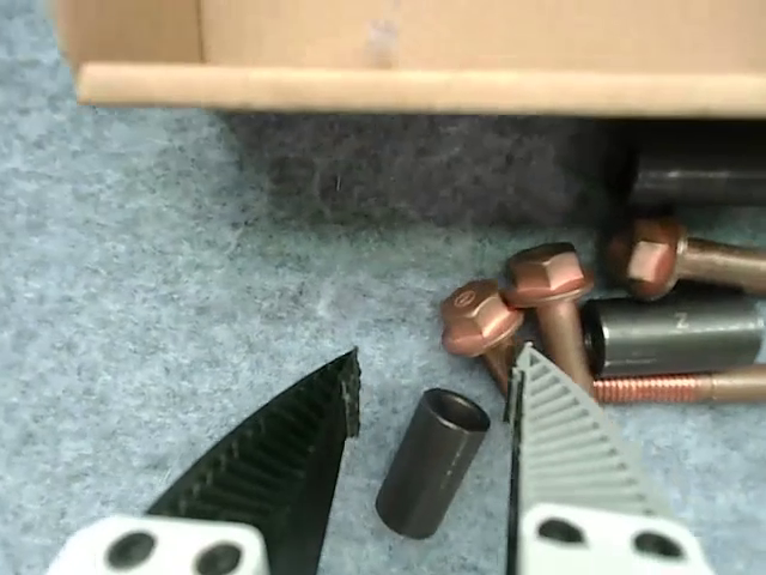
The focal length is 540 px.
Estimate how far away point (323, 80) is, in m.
0.067
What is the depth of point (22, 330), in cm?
13.6
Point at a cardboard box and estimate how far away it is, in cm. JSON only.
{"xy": [359, 86], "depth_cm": 6.7}
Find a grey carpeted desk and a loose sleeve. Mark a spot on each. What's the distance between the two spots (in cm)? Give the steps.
Grey carpeted desk: pixel (180, 264), depth ≈ 13.0 cm
Loose sleeve: pixel (433, 460), depth ≈ 12.8 cm
Offset in the image plane ≈ 7.6 cm
Depth offset = 13.0 - 12.8 = 0.2 cm
Straight-line distance = sqrt(offset in the image plane^2 + depth offset^2) = sqrt(7.6^2 + 0.2^2) = 7.6 cm
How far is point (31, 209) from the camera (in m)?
0.126
